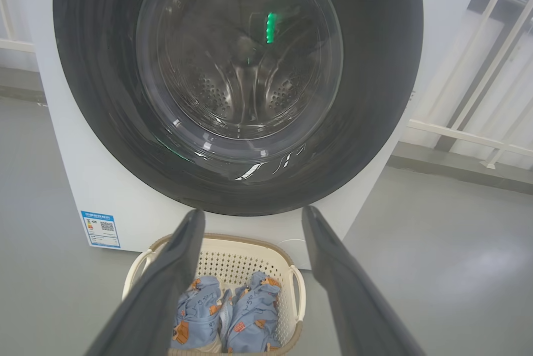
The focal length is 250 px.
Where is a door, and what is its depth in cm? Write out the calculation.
Location: (371, 121)
Opposite edges: (78, 105), (405, 105)
Span in pixels = 405 - 78 = 327 px
Actual span ≈ 47.8 cm
Depth = focal length × actual span / span in pixels = 250 × 47.8 / 327 = 36.5 cm
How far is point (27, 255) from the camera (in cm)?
54.9
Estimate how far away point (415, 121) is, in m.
1.370
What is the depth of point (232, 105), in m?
0.436
